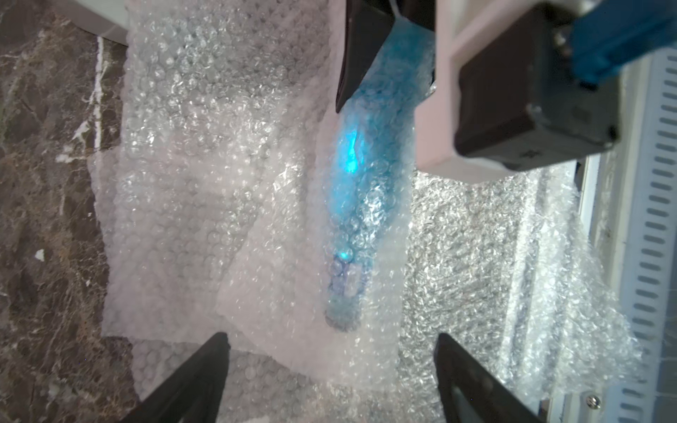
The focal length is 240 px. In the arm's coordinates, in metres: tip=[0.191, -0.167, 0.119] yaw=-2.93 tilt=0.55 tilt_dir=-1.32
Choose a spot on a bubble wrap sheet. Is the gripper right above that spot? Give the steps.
Bubble wrap sheet: pixel (219, 168)
Going straight down, the gripper lands at: (334, 284)
Error right in the picture: about -0.103 m
Error up in the picture: about 0.097 m
Picture right, in the arm's axes = (cos(yaw), sin(yaw)) = (cos(-2.93), sin(-2.93)) = (-0.978, -0.210)
Picture up, in the arm's axes = (-sin(yaw), cos(yaw)) = (0.210, -0.978)
Move = error right * picture right + error up * picture up = -0.103 * (-0.978, -0.210) + 0.097 * (0.210, -0.978) = (0.121, -0.073) m
Target = tip + move = (0.191, -0.167) + (0.121, -0.073) = (0.312, -0.240) m
Distance to move = sqrt(0.121^2 + (-0.073)^2) = 0.141 m
Lined up (within 0.02 m)? 0.141 >= 0.02, so no
